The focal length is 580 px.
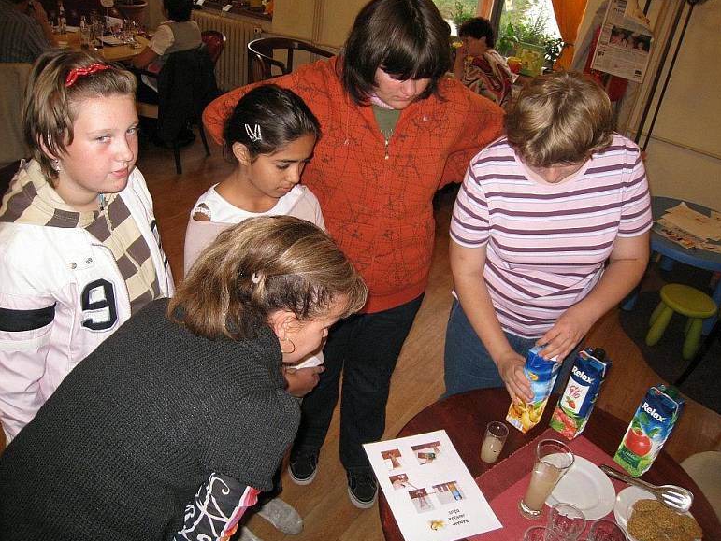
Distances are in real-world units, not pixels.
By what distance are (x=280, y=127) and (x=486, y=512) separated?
1.00 metres

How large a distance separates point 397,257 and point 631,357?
2094 millimetres

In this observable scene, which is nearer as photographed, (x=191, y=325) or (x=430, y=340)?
(x=191, y=325)

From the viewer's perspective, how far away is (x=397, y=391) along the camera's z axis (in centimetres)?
264

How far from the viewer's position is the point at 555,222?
144cm

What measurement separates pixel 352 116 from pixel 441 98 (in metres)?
0.25

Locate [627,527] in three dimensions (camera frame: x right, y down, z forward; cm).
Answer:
(57, 55, 122)

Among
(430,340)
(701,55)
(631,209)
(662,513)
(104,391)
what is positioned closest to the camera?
(104,391)

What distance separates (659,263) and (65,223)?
13.3 ft

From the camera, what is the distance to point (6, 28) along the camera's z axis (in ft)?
10.8

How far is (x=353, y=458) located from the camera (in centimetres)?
206

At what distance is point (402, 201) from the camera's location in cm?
157

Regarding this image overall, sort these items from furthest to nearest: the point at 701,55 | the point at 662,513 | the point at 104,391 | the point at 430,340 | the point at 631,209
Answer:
the point at 701,55 > the point at 430,340 > the point at 631,209 > the point at 662,513 > the point at 104,391

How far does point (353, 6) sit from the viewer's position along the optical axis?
5.12 meters

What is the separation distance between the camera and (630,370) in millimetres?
3020

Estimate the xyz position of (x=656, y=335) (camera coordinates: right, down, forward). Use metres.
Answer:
(1.64, 0.36, 3.21)

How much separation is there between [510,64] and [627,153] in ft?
12.1

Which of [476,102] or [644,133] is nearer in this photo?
[476,102]

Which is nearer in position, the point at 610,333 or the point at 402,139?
the point at 402,139

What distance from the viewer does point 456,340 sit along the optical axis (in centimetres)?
169

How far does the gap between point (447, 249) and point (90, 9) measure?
4.31 meters

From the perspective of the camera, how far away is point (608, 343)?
3227 millimetres

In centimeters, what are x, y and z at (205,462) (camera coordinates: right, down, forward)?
(-25, 32, 94)
